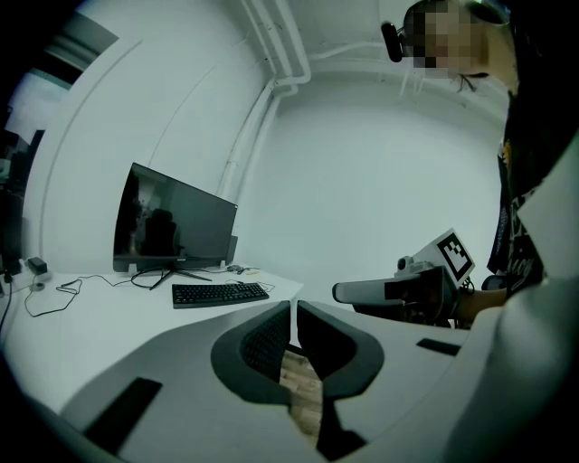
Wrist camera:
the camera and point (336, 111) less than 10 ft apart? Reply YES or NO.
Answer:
YES
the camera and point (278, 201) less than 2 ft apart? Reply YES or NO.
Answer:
NO
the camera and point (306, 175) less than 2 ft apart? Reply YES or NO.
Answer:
NO
